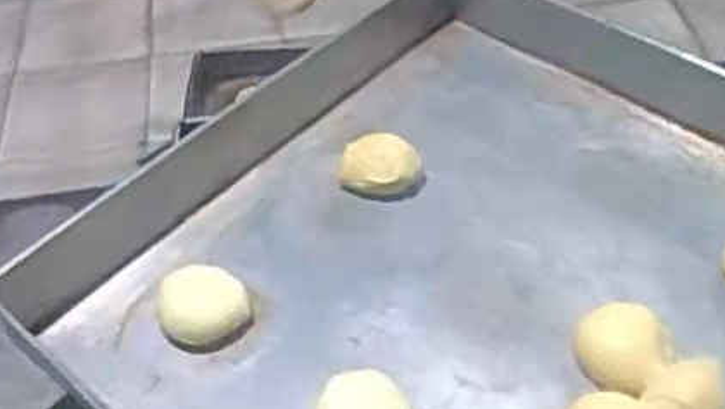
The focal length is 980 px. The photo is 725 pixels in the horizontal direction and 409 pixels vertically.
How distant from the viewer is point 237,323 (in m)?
0.62

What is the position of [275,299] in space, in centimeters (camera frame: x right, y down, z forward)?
(-5.9, 6.4, 66.5)

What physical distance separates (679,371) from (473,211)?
185 mm

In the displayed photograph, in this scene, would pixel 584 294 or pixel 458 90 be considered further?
pixel 458 90

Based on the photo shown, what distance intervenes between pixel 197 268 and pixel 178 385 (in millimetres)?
79

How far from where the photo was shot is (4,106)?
7.918 ft

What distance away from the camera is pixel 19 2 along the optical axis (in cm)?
240.3

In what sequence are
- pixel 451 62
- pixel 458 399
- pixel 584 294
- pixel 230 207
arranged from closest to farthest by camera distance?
pixel 458 399 < pixel 584 294 < pixel 230 207 < pixel 451 62

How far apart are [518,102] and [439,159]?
0.10 m

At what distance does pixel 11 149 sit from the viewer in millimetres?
2389

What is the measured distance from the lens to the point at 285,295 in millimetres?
665

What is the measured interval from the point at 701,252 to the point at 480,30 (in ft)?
0.92

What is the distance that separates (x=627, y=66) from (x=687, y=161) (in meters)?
0.09

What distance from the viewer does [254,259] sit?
688mm

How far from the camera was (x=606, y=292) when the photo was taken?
64.7cm

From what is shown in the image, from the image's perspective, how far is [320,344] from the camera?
24.56 inches

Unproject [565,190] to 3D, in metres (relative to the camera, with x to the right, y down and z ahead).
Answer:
(0.145, -0.010, 0.698)

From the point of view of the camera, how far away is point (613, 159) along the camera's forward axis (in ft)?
2.33

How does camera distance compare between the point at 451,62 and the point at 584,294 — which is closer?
the point at 584,294

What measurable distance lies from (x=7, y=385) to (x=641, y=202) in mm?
468

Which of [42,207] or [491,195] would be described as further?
[42,207]

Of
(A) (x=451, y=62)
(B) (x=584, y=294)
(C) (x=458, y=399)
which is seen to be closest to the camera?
(C) (x=458, y=399)

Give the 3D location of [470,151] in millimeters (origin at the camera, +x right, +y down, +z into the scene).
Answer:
(80, -40, 722)
